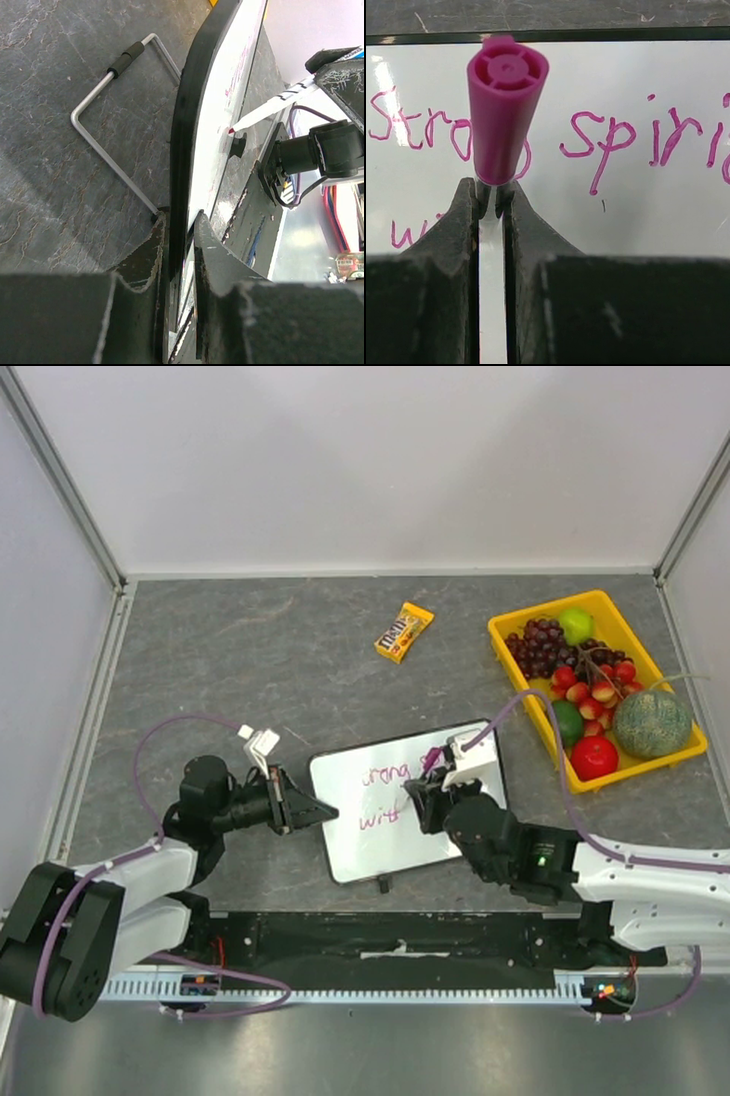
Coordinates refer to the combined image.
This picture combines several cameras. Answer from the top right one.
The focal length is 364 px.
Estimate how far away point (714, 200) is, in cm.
16.2
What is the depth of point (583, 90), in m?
0.171
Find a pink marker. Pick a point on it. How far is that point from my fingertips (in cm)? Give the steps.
Where the fingertips would meet: at (492, 190), depth ≈ 14.9 cm
Pink marker: at (503, 112), depth ≈ 6.2 cm
Forward = object depth - fingertip depth = 6.2 - 14.9 = -8.7 cm
Right of the fingertips ≈ 0.3 cm
Down from the fingertips ≈ -2.4 cm
Total distance = sqrt(forward^2 + right^2 + down^2) = sqrt((-8.7)^2 + 0.3^2 + (-2.4)^2) = 9.0 cm
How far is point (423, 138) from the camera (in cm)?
20.6
